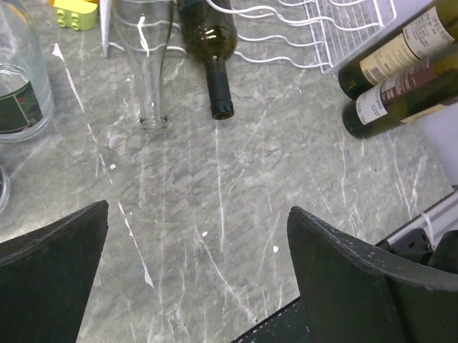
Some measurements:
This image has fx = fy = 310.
forward gripper travel left to the bottle @ (x=454, y=74):
0.252 metres
the bottle @ (x=454, y=74) left or right of hand:
Right
jaw tip to the dark label @ (x=2, y=114) distance:
0.228 metres
